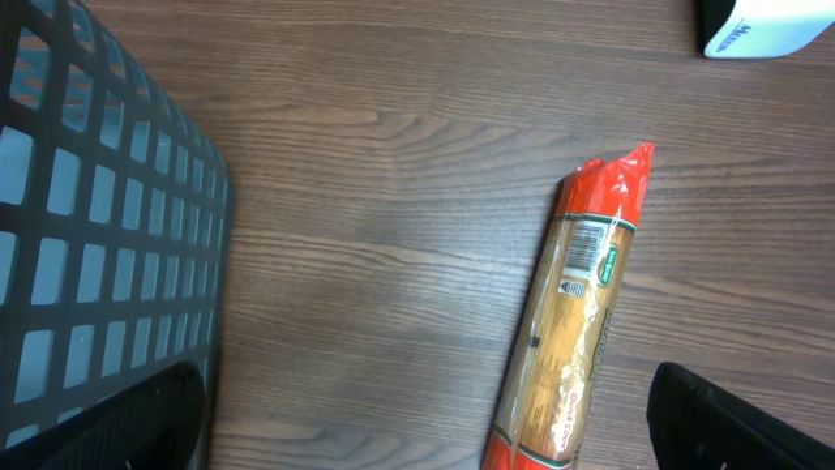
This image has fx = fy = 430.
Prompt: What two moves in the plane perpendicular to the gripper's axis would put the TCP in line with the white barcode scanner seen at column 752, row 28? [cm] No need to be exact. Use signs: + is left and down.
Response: -28, -7

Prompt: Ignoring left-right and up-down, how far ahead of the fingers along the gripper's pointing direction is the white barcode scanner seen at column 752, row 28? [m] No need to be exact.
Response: 0.32

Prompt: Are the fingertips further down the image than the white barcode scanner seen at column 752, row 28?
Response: yes

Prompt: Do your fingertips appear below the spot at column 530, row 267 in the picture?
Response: yes

